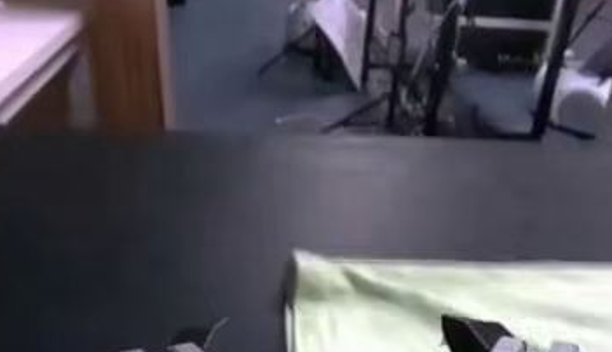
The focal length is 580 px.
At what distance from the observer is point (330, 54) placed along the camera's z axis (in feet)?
11.43

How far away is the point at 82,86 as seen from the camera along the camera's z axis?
3.335 ft

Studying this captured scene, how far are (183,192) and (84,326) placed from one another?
0.448 feet

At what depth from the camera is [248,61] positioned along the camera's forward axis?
3582mm

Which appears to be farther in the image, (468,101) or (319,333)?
(468,101)

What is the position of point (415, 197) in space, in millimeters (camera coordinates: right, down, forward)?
(79, 16, 409)

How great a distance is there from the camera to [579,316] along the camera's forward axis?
0.30 metres

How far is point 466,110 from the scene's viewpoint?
300.6cm

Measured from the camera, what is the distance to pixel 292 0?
5.36 meters

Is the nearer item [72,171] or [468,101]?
[72,171]

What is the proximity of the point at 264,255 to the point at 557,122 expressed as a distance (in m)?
2.62

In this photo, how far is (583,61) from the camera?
2.93 metres

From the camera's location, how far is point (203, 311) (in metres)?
0.29

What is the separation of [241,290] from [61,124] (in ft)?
2.77

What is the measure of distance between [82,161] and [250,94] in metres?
2.63

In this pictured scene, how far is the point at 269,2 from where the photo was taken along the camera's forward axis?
17.117 feet

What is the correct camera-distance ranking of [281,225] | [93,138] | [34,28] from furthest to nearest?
[34,28], [93,138], [281,225]

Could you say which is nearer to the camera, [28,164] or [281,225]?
[281,225]

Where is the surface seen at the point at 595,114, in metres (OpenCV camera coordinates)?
(1.293, -0.275, 2.534)

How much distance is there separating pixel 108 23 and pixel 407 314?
901 mm

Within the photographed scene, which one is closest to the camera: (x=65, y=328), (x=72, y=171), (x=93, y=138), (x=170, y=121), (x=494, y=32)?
(x=65, y=328)

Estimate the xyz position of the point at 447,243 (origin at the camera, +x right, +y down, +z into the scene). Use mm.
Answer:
(89, 42, 359)

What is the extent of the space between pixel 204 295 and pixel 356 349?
0.09m
